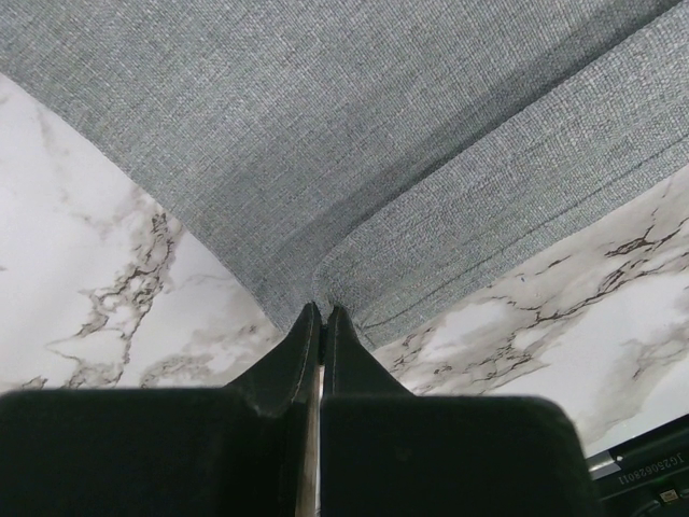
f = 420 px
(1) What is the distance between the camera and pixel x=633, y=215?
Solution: Seen from the camera, pixel x=633, y=215 lies at a depth of 0.147 m.
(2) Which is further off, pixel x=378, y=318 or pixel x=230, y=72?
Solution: In this photo, of pixel x=378, y=318 and pixel x=230, y=72, the more distant one is pixel x=378, y=318.
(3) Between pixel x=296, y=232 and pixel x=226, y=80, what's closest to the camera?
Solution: Comparing how far pixel x=296, y=232 and pixel x=226, y=80 are from the camera, the nearer is pixel x=226, y=80.
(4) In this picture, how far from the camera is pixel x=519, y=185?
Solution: In this image, the depth of pixel x=519, y=185 is roughly 0.140 m.
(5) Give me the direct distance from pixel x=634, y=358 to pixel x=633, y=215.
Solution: The 3D distance between pixel x=634, y=358 and pixel x=633, y=215 comes to 0.071 m.
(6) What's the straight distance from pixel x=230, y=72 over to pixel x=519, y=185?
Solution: Pixel x=230, y=72 and pixel x=519, y=185 are 0.100 m apart.
